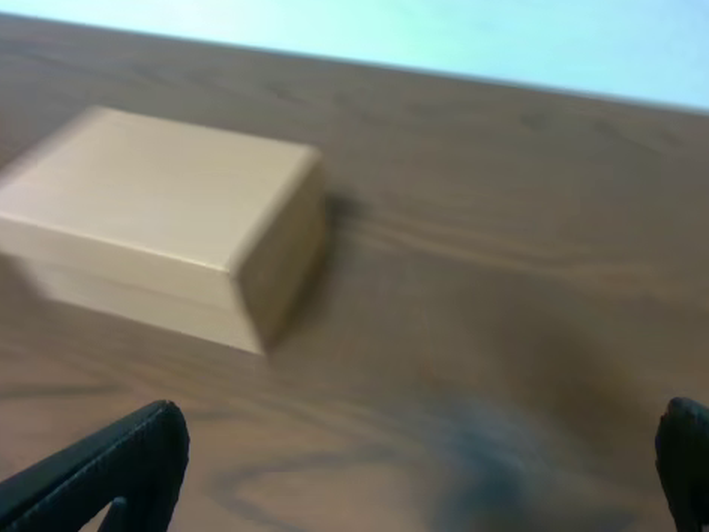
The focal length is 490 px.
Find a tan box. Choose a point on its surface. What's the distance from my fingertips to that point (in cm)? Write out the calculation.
Where the fingertips would meet: at (415, 438), depth ≈ 9.5 cm
Tan box: at (153, 216), depth ≈ 31.7 cm
Ahead = object depth - fingertip depth = 31.7 - 9.5 = 22.2 cm
Right of the fingertips ≈ -17.2 cm
Down from the fingertips ≈ -6.3 cm
Distance = sqrt(ahead^2 + right^2 + down^2) = sqrt(22.2^2 + (-17.2)^2 + (-6.3)^2) = 28.8 cm
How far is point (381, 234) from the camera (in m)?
0.46
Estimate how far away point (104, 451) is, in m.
0.08
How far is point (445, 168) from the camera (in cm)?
53.3
